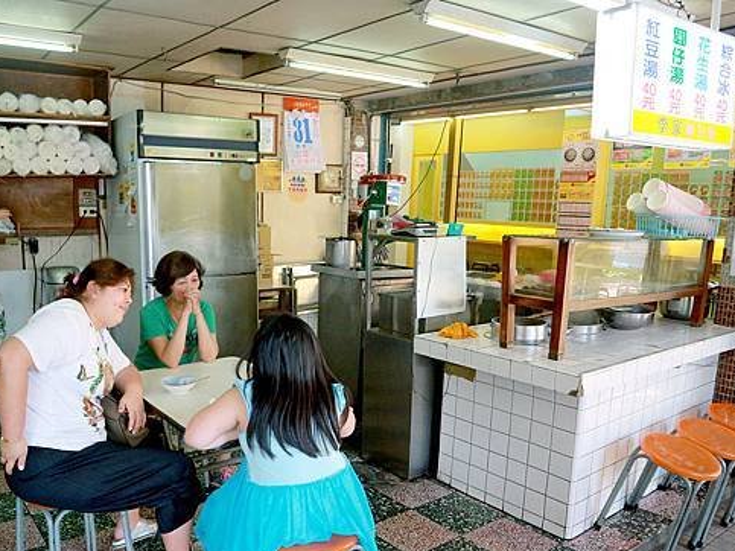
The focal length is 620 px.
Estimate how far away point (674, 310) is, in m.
3.795
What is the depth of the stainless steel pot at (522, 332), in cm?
315.6
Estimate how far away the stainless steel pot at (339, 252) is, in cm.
411.7
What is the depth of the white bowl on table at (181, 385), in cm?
267.4
